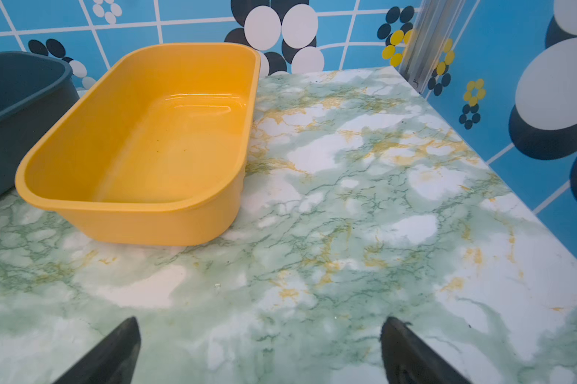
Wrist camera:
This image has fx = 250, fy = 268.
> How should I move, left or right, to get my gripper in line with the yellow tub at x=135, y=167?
Left.
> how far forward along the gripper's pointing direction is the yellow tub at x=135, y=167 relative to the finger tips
Around 0.184 metres.
